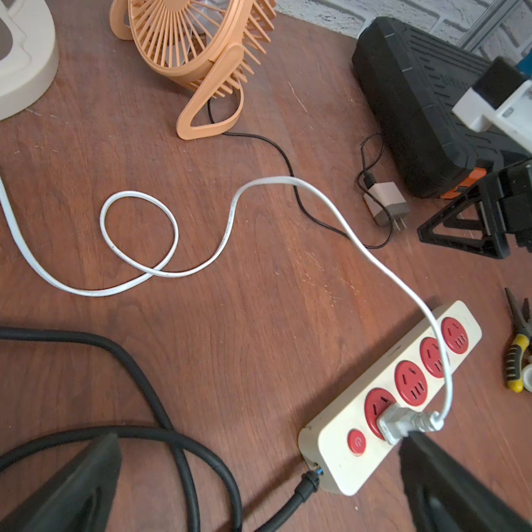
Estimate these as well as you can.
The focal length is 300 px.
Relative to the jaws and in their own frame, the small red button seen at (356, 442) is 69 mm to the right, 116 mm down and 81 mm forward.
